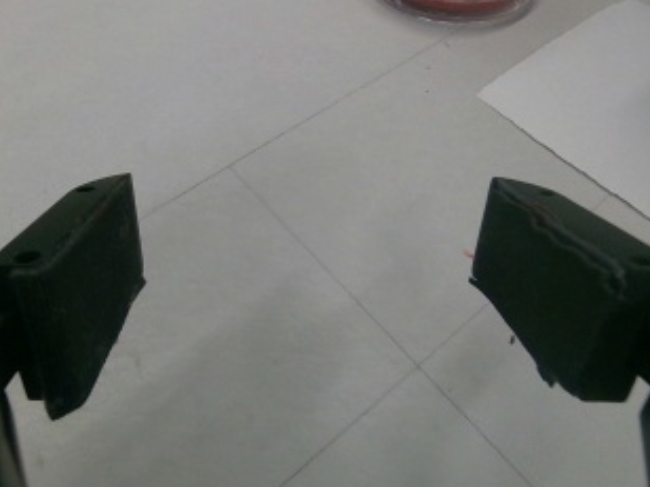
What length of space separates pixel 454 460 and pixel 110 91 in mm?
176

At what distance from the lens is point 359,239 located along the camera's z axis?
0.15 m

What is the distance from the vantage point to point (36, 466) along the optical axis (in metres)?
0.10

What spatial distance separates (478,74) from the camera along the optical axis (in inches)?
7.52

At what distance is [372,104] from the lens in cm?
17.9

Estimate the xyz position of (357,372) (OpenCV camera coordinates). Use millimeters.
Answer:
(9, 35, 125)

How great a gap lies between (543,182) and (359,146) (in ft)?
0.21

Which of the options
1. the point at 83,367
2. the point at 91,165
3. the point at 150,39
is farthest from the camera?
the point at 150,39

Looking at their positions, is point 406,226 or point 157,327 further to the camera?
point 406,226

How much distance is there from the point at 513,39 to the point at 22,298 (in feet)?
0.70

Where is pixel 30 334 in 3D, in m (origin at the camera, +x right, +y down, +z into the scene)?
(-0.041, 0.013, 0.060)

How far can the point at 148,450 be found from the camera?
0.361ft

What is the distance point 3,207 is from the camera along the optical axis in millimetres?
144

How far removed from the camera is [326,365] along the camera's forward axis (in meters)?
0.12

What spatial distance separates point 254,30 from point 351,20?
4.4 cm

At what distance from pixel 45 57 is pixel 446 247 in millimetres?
182

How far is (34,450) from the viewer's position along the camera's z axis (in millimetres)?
107

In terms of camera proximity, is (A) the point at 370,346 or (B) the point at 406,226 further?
(B) the point at 406,226

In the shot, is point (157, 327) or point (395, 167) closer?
point (157, 327)

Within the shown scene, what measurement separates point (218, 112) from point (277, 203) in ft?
0.16

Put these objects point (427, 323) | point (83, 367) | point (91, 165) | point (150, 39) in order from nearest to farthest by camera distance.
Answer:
point (83, 367) < point (427, 323) < point (91, 165) < point (150, 39)

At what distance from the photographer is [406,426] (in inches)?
4.68

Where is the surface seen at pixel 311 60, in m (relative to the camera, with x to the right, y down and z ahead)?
(-0.006, -0.077, 0.191)
